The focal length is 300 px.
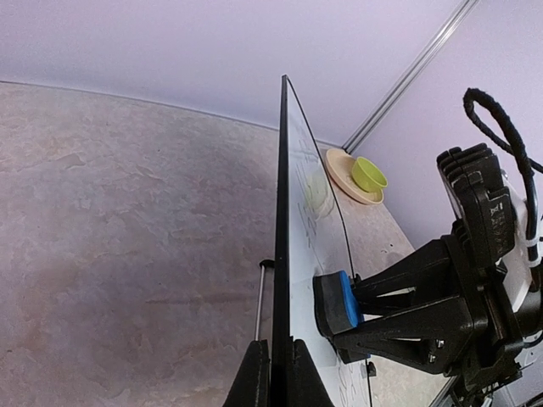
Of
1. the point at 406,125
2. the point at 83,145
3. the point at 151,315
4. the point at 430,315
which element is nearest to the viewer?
the point at 430,315

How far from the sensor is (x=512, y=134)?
9.5cm

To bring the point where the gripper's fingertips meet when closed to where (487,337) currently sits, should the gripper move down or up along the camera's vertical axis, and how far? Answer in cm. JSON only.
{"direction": "down", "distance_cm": 2.1}

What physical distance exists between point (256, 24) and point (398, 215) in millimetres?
679

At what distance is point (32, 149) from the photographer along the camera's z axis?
1.041 ft

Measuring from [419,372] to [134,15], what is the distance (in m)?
0.81

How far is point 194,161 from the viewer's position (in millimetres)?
497

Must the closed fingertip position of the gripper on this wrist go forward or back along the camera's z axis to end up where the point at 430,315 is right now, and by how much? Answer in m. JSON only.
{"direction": "forward", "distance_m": 0.042}

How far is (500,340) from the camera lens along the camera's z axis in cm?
11.1

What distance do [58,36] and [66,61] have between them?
5.4 cm

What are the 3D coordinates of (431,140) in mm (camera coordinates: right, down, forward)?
(473, -190, 793)

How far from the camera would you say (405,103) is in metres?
0.86

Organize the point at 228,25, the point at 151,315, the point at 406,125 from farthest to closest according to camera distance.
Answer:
the point at 406,125
the point at 228,25
the point at 151,315

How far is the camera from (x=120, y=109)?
0.48 m

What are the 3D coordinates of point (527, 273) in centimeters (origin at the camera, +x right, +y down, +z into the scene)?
(12.3, 3.3, 10.5)

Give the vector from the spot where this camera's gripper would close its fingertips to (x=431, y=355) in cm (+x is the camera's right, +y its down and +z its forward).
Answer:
(9.2, 3.8, 4.9)

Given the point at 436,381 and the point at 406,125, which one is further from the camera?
the point at 406,125

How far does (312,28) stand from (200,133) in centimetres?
34.9

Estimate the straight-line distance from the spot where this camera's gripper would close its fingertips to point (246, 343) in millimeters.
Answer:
256

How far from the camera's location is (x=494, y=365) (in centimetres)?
11.0

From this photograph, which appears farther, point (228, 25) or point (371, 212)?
point (371, 212)

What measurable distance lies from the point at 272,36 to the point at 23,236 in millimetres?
584

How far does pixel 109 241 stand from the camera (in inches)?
12.30

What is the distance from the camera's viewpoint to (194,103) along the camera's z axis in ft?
2.09

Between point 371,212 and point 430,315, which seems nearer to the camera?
point 430,315

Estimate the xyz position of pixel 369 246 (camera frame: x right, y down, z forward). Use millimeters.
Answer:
(211, 92, 625)

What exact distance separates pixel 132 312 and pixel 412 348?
261 mm
